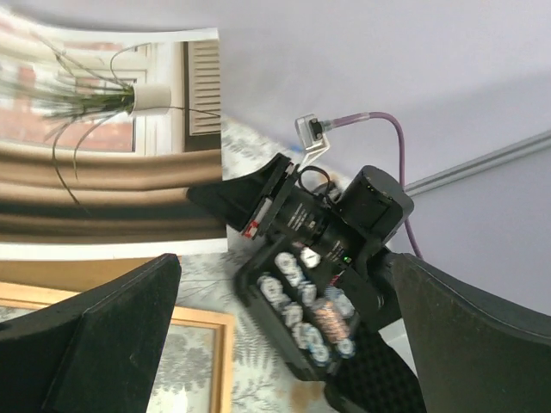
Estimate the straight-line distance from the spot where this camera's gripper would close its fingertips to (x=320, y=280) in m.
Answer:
0.491

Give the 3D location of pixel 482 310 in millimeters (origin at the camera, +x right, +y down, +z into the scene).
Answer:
(48, 24, 83)

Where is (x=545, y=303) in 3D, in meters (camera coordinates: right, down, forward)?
(0.555, 0.199, 0.725)

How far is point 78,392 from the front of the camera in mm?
80

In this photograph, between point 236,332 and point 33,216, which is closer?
point 33,216

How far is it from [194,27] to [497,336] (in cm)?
52.3

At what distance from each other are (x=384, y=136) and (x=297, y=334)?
44.1 centimetres

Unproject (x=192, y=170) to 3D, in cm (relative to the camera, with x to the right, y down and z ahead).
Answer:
(-10.6, -4.6, 48.0)

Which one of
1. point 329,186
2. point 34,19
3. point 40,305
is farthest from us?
point 329,186

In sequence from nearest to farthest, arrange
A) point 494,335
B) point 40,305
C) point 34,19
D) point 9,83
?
point 494,335 → point 40,305 → point 9,83 → point 34,19

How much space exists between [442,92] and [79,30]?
0.570 metres

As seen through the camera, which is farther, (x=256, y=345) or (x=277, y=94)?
(x=277, y=94)

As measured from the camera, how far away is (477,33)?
1.706 feet

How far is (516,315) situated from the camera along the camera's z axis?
79mm

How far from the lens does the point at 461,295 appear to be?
9.3 cm

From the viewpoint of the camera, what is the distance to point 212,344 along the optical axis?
50.4cm

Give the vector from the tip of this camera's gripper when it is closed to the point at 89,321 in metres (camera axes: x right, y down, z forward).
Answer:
(-0.047, 0.005, -0.065)

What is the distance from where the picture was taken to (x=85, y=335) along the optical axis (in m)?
0.082

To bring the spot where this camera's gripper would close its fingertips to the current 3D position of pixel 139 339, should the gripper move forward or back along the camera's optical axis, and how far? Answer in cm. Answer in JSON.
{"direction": "back", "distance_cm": 3.8}

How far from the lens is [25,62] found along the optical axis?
1.476 feet

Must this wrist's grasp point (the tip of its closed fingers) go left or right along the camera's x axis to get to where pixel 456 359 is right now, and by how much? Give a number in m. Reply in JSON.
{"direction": "right", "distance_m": 0.041}

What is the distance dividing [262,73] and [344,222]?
11.82 inches

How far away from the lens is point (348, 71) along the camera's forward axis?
1.913 ft

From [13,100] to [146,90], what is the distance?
14.7 cm

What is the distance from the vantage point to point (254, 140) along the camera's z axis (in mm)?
700

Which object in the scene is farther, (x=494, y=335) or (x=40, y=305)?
(x=40, y=305)

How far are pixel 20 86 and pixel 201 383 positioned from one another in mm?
417
